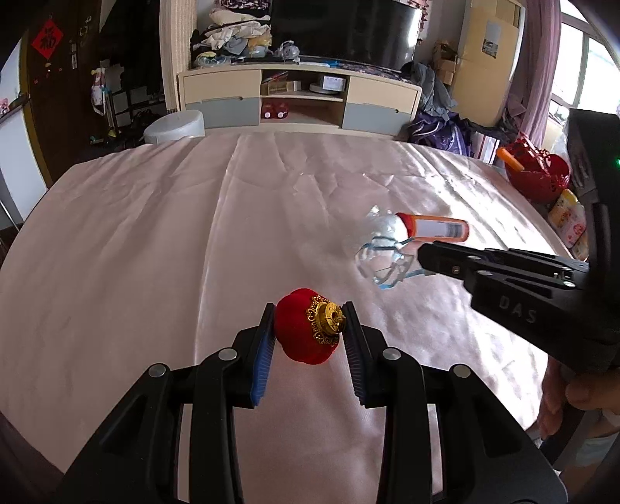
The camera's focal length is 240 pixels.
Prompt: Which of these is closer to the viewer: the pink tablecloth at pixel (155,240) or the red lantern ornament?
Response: the red lantern ornament

